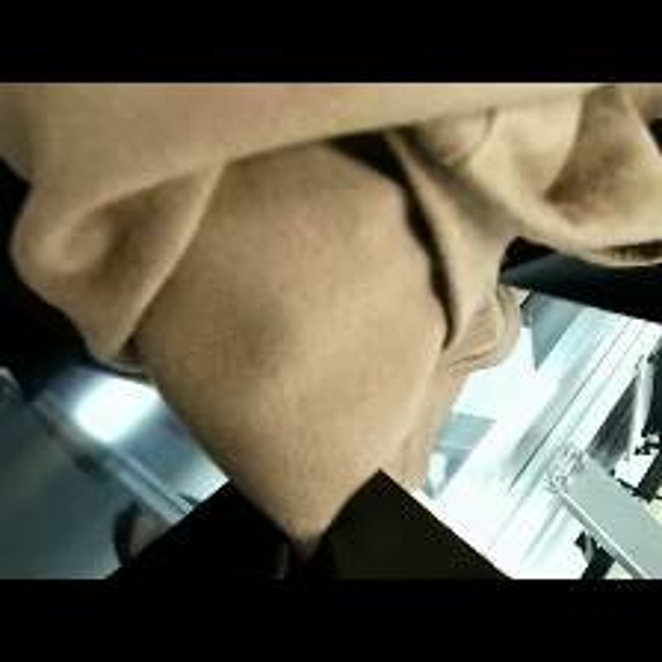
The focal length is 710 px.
(1) Can you see whether pixel (456, 465) or pixel (574, 364) is farther from the camera? Reply in plain English.
Solution: pixel (574, 364)
(2) Tell me: pixel (116, 465) or pixel (607, 409), which is nearer the camera? Reply in plain English.
Solution: It looks like pixel (116, 465) is nearer.
(3) Find the distance between pixel (486, 477) and the camera. Round it. Reply in plain English.
Solution: I'd say 16 inches.
(4) Distance of pixel (486, 477) relative to pixel (116, 465)? Round it. Reply in plain English.
Solution: Estimated: 11 inches.
(5) What depth would a depth sensor at the camera report for pixel (122, 530)? Round it. Reply in plain English.
Solution: Somewhere near 8 inches.
(6) Work out how far pixel (63, 379) is from the camera's viewpoint. Round it. Reply in plain English.
Solution: The depth is 7 inches.
